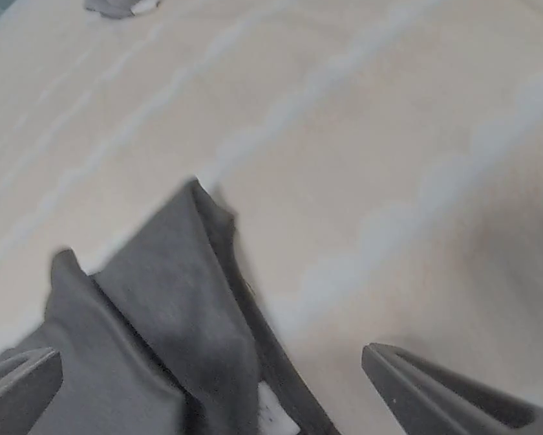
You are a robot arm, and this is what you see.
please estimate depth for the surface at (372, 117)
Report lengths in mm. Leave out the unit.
142
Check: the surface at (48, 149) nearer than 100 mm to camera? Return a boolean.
False
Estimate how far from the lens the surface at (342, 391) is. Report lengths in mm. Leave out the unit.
108
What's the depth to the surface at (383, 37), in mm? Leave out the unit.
155
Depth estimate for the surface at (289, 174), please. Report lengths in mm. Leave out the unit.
146
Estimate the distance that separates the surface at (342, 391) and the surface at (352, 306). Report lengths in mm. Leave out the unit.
29
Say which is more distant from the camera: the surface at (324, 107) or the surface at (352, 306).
surface at (324, 107)
